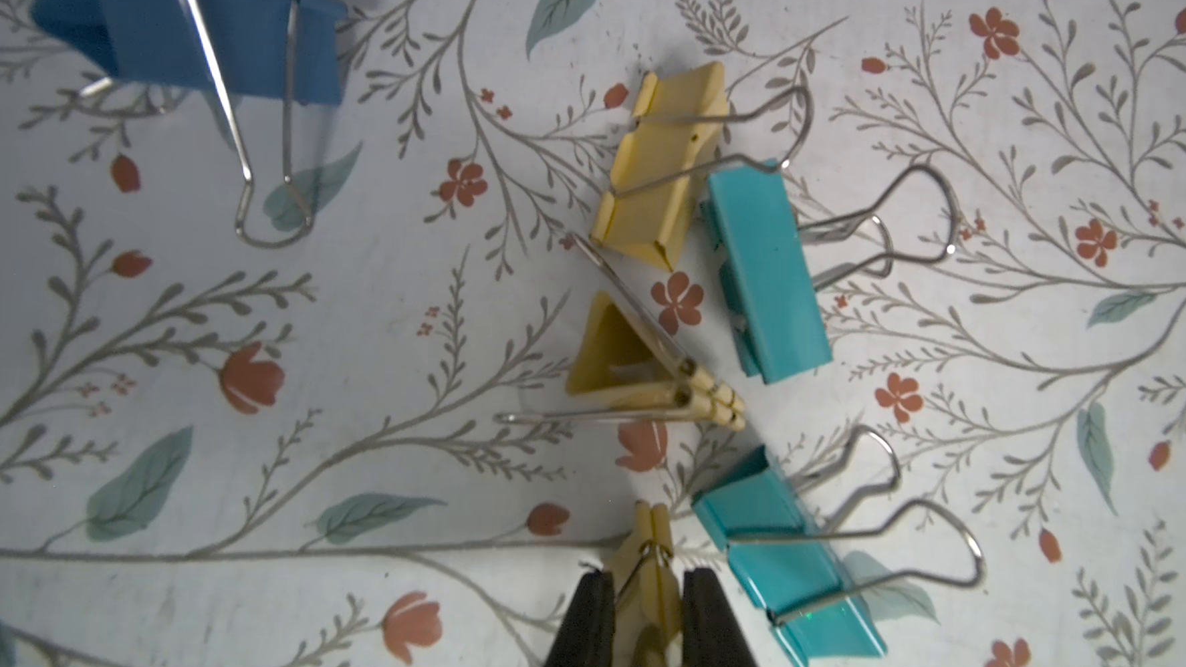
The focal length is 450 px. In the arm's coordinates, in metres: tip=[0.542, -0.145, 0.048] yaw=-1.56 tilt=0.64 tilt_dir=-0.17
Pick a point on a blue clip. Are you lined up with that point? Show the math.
Blue clip: pixel (769, 284)
Where the gripper would land if lowered straight down: (628, 553)
Error right in the image ≈ 0.033 m
Error up in the image ≈ 0.065 m
Image right, in the arm's axes = (cos(yaw), sin(yaw)) = (cos(-1.56), sin(-1.56)) = (0.011, -1.000)
Image up, in the arm's axes = (-sin(yaw), cos(yaw)) = (1.000, 0.011)
Move = error right × image right + error up × image up = 0.033 × (0.011, -1.000) + 0.065 × (1.000, 0.011) = (0.065, -0.032) m
Goal = tip + move = (0.542, -0.145) + (0.065, -0.032) = (0.607, -0.177) m
Length of the move = √(0.065² + (-0.032)²) = 0.072 m
Lined up (within 0.02 m)? 0.072 ≥ 0.02, so no
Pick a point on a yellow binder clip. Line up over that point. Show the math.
Yellow binder clip: pixel (662, 164)
Where the gripper would land if lowered straight down: (628, 553)
Error right in the image ≈ 0.007 m
Error up in the image ≈ 0.097 m
Image right, in the arm's axes = (cos(yaw), sin(yaw)) = (cos(-1.56), sin(-1.56)) = (0.011, -1.000)
Image up, in the arm's axes = (-sin(yaw), cos(yaw)) = (1.000, 0.011)
Move = error right × image right + error up × image up = 0.007 × (0.011, -1.000) + 0.097 × (1.000, 0.011) = (0.097, -0.006) m
Goal = tip + move = (0.542, -0.145) + (0.097, -0.006) = (0.639, -0.151) m
Length of the move = √(0.097² + (-0.006)²) = 0.097 m
Lined up already (within 0.02 m)? 0.097 ≥ 0.02, so no
